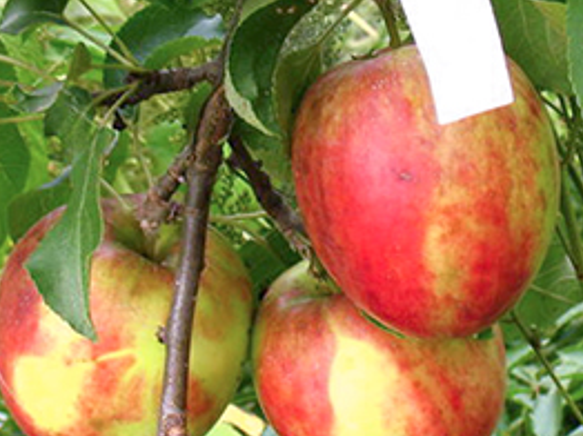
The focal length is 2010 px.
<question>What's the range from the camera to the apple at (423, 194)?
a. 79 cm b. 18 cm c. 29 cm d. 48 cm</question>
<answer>d. 48 cm</answer>
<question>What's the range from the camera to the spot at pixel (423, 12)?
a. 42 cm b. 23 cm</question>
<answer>a. 42 cm</answer>
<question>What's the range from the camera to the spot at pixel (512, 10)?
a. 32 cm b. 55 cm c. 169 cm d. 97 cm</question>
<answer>b. 55 cm</answer>
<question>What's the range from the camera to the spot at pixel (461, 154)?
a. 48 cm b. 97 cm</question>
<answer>a. 48 cm</answer>
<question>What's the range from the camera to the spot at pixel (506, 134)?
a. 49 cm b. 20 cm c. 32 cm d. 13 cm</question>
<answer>a. 49 cm</answer>
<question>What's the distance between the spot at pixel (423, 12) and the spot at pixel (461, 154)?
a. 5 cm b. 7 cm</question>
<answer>b. 7 cm</answer>
